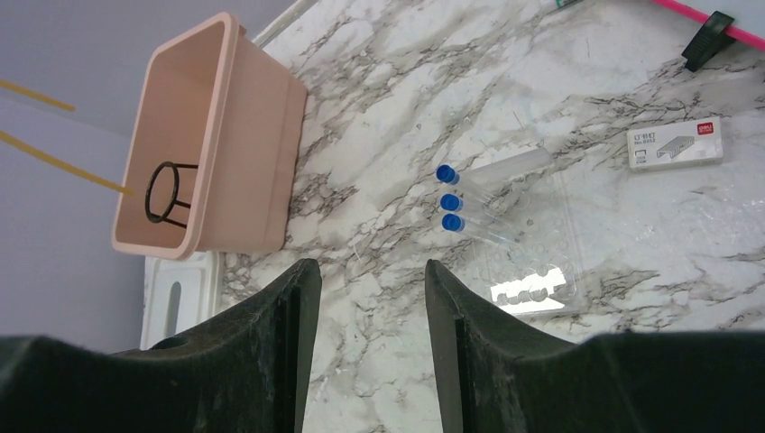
Query: need width of the small white box
Tell me briefly.
Result: My estimate is 0.032 m.
